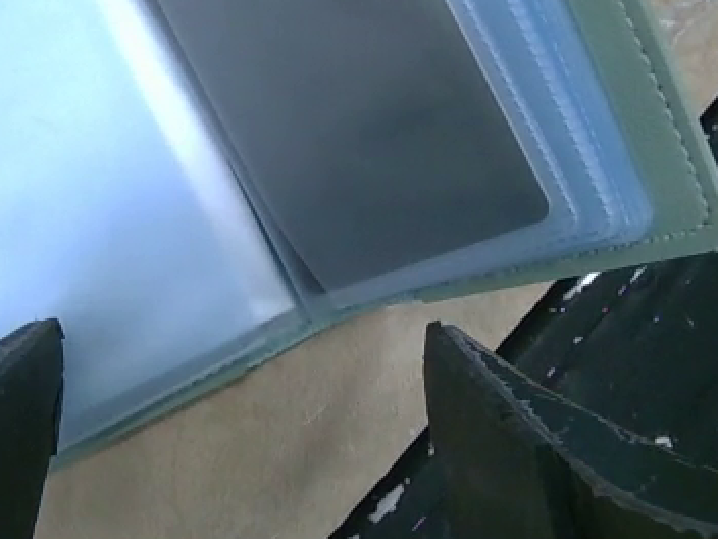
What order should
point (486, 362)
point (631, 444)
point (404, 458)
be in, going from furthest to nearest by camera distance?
1. point (404, 458)
2. point (486, 362)
3. point (631, 444)

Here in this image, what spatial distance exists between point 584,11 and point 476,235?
3.9 cm

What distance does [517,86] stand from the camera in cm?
12.0

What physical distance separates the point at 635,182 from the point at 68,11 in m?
0.108

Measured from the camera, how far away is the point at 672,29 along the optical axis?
0.183 m

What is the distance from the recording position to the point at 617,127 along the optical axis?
0.121 meters

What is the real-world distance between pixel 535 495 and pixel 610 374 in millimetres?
101

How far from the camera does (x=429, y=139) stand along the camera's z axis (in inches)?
5.08

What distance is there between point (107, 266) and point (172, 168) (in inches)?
0.93

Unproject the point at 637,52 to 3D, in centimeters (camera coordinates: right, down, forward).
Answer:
(3.9, -3.1, 11.4)

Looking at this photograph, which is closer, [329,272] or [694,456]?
[329,272]

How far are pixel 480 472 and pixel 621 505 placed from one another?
0.042 m

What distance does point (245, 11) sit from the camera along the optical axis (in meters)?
0.136

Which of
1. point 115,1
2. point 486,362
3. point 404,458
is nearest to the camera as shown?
point 486,362

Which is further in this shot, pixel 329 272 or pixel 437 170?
pixel 329 272

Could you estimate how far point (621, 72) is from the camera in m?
0.117

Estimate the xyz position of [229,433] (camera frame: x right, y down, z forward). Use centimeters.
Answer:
(-2.8, 3.4, 16.9)

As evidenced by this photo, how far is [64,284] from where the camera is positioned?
0.154 meters

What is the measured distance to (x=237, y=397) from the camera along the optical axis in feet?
0.552

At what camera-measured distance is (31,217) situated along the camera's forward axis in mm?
151

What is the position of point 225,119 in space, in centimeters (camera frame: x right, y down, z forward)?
(-2.6, -2.9, 15.2)

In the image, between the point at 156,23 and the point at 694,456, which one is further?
the point at 694,456
